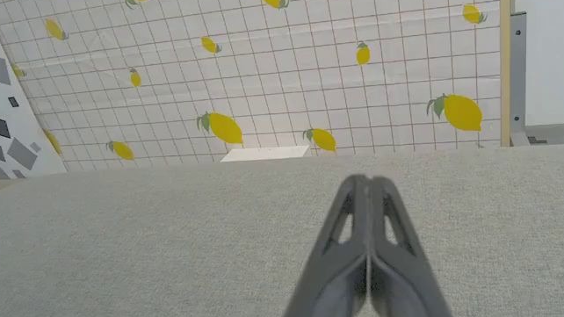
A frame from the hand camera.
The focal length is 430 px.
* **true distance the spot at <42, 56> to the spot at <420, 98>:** 990 mm
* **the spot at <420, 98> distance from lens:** 923 mm
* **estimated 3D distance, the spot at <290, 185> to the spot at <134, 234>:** 152 mm
